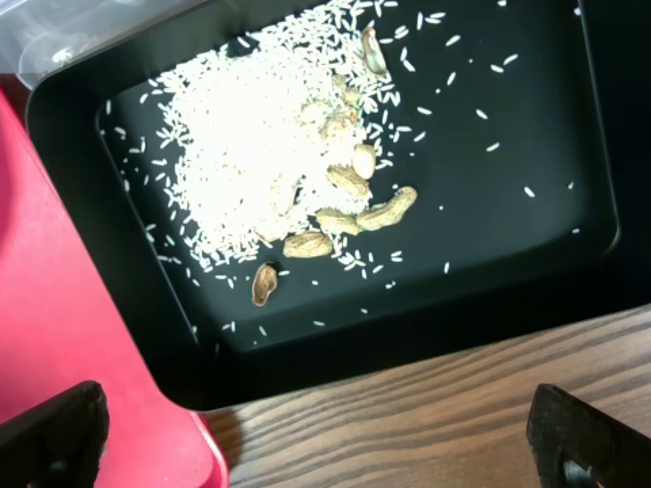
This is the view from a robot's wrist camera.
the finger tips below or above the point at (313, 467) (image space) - above
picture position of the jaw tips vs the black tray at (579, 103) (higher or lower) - lower
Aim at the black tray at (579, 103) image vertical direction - up
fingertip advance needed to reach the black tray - 14.7 cm
